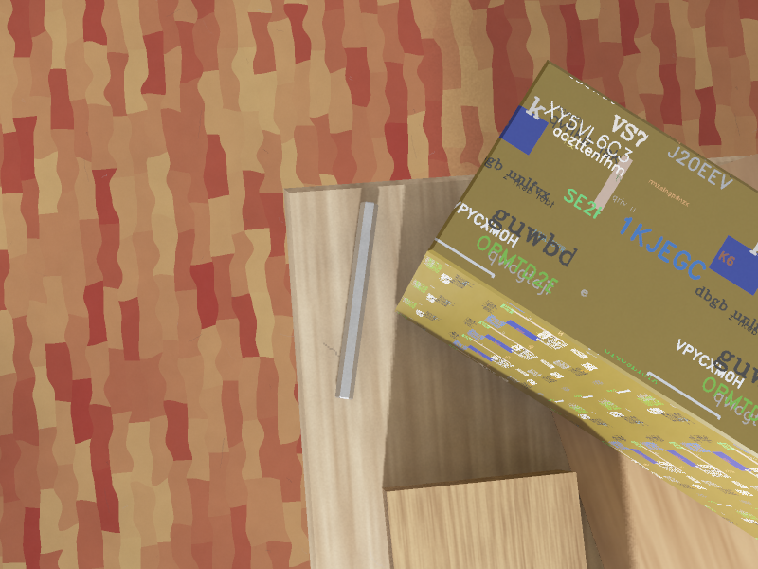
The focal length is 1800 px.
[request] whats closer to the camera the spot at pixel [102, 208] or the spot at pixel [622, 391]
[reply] the spot at pixel [622, 391]
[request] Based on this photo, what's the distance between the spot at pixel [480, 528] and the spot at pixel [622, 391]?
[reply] about 138 mm
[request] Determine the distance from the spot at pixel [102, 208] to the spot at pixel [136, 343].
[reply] about 111 mm
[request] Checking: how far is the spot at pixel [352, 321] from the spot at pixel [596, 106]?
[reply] about 211 mm
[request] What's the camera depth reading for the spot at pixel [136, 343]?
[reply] about 1421 mm
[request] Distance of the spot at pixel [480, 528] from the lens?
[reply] about 580 mm
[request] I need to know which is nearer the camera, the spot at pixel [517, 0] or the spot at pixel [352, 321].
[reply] the spot at pixel [352, 321]
